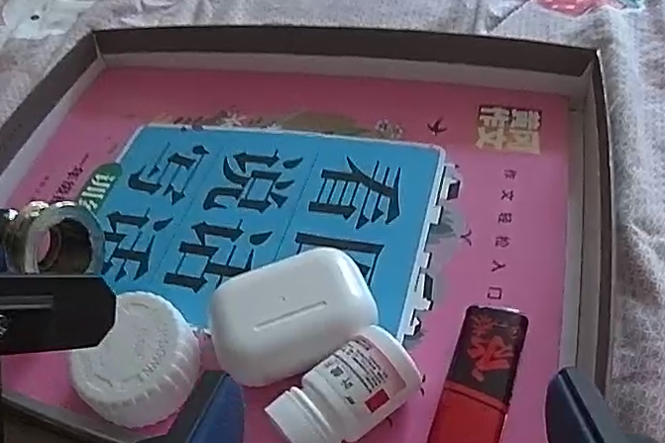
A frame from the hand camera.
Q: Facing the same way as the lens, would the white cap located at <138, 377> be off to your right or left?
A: Left.
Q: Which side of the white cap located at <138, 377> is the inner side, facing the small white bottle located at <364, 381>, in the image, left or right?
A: Right.
